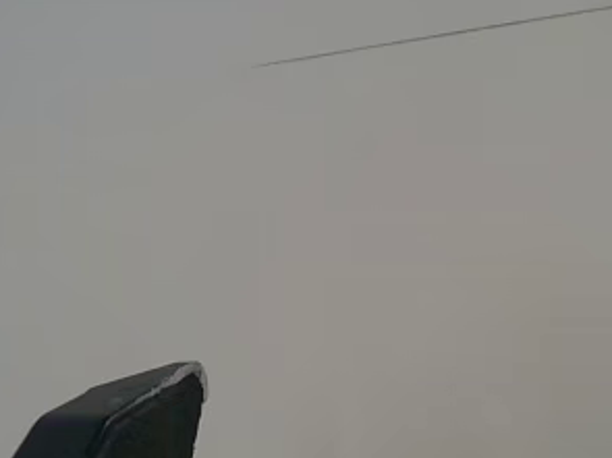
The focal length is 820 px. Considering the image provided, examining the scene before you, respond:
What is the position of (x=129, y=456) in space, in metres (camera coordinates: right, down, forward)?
(-0.016, 0.021, 0.077)

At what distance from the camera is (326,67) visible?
0.305m

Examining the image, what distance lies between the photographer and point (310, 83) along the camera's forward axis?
0.977 feet

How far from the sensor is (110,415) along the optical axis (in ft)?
0.250

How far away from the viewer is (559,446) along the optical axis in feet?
0.531

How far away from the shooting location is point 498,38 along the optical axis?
0.989ft

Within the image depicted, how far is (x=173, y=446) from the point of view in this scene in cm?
9.0

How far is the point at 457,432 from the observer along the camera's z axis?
0.170 meters

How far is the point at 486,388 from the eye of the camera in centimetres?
17.7

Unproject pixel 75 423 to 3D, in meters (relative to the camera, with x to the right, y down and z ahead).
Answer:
(-0.021, 0.018, 0.075)

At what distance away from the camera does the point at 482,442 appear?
16.7cm
